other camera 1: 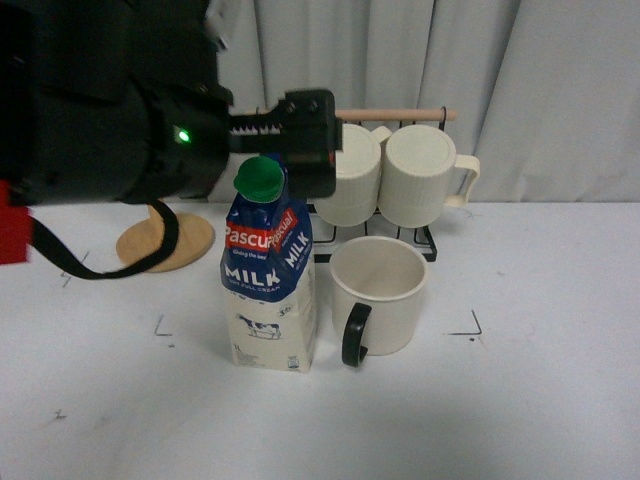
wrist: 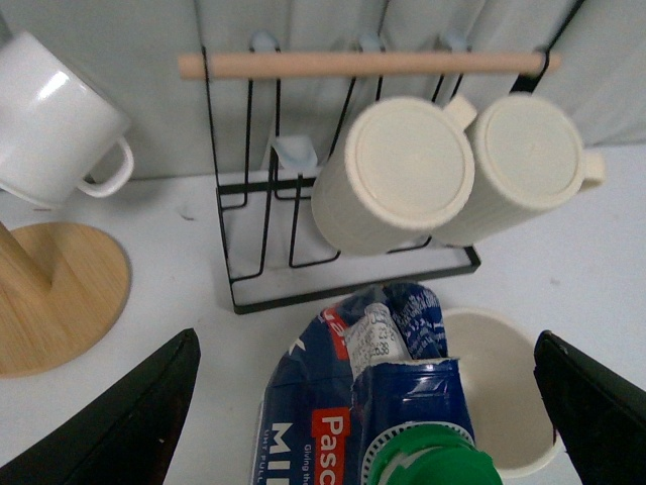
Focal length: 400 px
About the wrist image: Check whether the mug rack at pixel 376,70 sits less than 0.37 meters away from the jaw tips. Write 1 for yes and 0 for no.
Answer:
1
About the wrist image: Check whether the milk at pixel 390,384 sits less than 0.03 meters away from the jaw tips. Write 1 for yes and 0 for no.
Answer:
1
